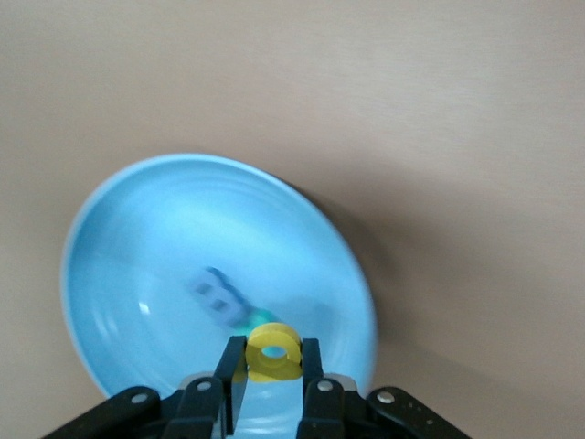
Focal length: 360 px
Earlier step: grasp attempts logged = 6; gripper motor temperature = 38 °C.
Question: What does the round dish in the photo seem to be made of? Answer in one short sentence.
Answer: It seems to be made of smooth, shiny plastic.

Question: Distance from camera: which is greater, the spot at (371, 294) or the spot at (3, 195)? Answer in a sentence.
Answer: That's the spot at (3, 195).

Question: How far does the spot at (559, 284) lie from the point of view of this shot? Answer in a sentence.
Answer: The depth is 18.3 cm.

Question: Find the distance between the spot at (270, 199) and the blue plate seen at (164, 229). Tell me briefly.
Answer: Estimated: 7.4 cm.

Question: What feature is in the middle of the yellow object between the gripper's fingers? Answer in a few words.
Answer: A round hole

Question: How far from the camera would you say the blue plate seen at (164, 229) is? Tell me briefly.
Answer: 22.2 cm from the camera.

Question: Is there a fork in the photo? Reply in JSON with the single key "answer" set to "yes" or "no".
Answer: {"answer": "no"}

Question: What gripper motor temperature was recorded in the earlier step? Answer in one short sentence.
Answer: The gripper motor temperature was 38 °C.

